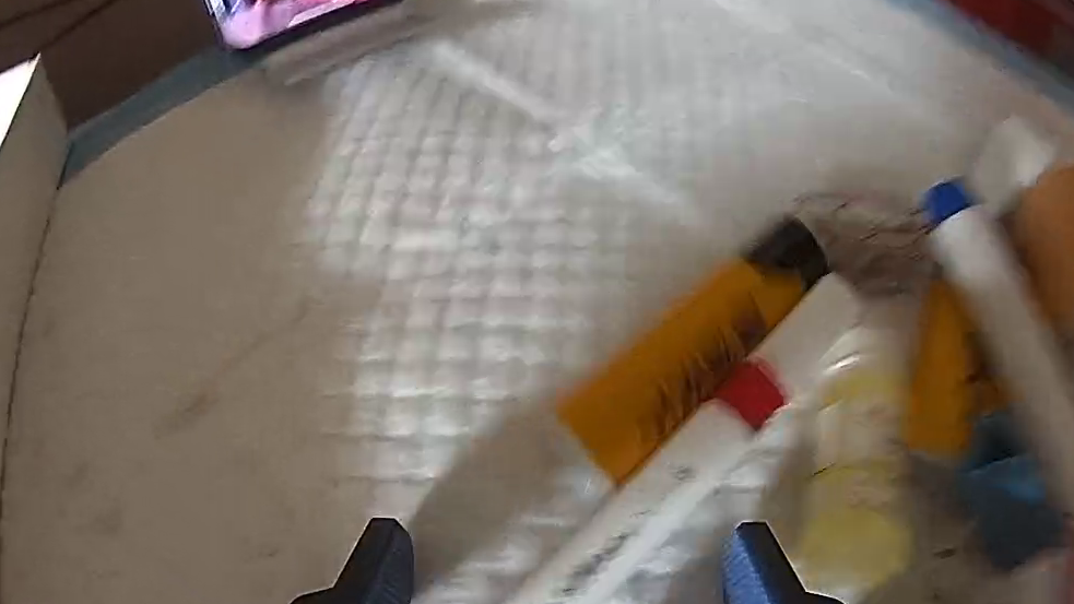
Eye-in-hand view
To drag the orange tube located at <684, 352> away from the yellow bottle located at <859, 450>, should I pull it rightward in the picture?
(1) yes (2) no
2
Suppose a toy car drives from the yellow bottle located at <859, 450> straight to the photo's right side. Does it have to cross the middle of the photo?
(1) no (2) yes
1
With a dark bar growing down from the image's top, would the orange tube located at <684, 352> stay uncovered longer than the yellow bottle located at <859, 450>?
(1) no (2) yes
1
